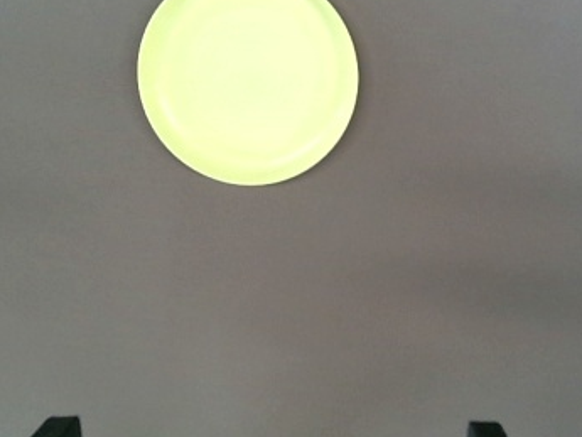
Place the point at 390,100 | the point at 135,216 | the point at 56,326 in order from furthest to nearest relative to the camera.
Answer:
1. the point at 56,326
2. the point at 135,216
3. the point at 390,100

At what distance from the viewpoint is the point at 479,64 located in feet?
1.819

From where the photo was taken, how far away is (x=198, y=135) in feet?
1.908

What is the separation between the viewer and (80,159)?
59.8 centimetres

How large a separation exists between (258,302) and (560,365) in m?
0.312

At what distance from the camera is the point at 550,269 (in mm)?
616

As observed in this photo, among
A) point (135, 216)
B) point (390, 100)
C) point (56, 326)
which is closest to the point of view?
point (390, 100)

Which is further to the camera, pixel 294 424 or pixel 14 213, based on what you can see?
pixel 294 424

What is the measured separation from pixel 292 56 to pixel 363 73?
2.48 inches

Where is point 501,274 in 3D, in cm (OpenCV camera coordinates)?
(20.3, 5.4, 62.0)

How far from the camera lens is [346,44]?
1.796 ft

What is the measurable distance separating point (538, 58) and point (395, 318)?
0.276m

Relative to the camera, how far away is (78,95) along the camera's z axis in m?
0.578

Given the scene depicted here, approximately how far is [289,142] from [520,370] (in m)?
0.331

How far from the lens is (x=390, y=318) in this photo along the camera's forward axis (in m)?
0.640

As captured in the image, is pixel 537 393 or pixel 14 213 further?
pixel 537 393

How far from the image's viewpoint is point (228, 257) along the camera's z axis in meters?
0.625

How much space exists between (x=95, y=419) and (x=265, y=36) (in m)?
0.429

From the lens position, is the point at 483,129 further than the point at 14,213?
No

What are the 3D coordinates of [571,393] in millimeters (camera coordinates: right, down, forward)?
(289, 181, 662)

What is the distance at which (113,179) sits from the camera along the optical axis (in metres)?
0.603

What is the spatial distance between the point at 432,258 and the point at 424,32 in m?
0.210

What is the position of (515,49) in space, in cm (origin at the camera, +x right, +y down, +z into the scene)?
(19.4, -14.6, 54.9)
